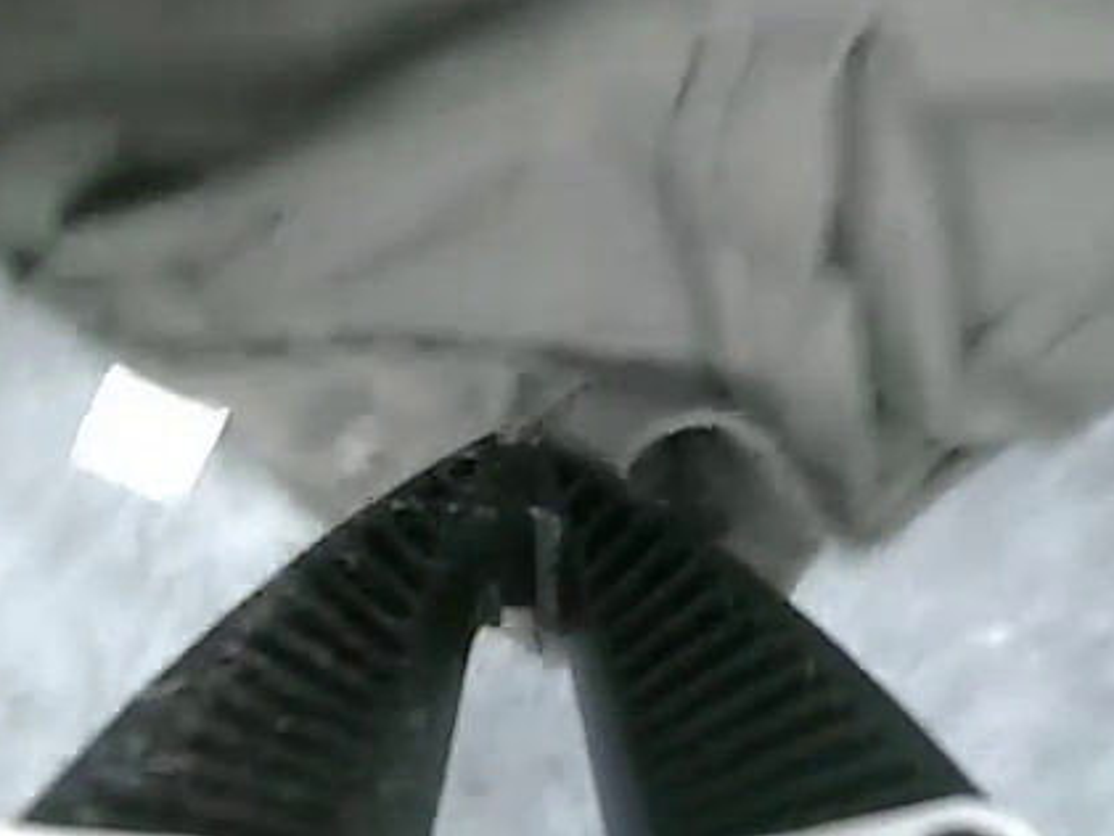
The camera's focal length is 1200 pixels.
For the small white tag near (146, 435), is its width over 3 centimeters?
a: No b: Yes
a
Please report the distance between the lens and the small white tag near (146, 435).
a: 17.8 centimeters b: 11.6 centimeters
a
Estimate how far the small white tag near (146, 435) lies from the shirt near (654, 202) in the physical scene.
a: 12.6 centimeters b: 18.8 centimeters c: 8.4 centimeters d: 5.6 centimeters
c
